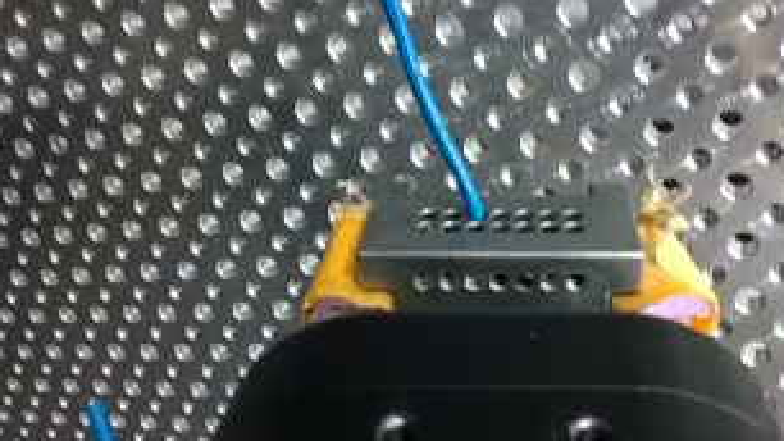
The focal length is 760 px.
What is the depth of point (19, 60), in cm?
30.1
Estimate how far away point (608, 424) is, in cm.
7.4
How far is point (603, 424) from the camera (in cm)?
7.4
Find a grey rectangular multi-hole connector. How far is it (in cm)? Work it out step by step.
Position in the image: (549, 257)
Opposite edges: (359, 265), (638, 245)
Apparent size = sqrt((638 - 359)^2 + (265 - 245)^2) = 280 px
True size ≈ 4.2 cm
Distance = focal length * true size / apparent size = 760 * 4.2 / 280 = 11.4 cm
